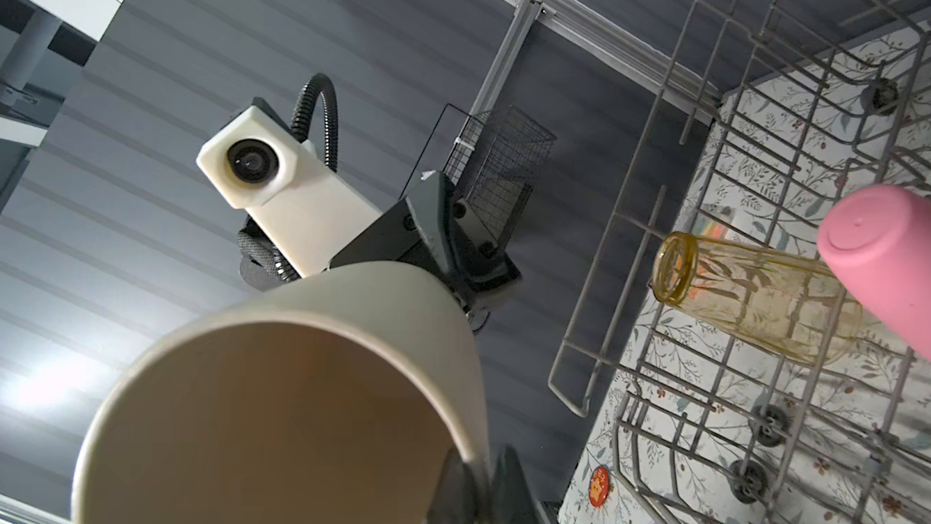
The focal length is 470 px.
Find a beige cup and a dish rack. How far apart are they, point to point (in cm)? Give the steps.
Beige cup: at (274, 433), depth ≈ 13.0 cm
Dish rack: at (923, 120), depth ≈ 44.3 cm
Gap across the image ≈ 49.4 cm
Depth gap = 44.3 - 13.0 = 31.3 cm
Straight-line distance = √(gap across the image² + depth gap²) = √(49.4² + 31.3²) = 58.5 cm
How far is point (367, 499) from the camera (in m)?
0.134
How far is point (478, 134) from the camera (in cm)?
79.1
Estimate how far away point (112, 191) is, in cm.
70.0
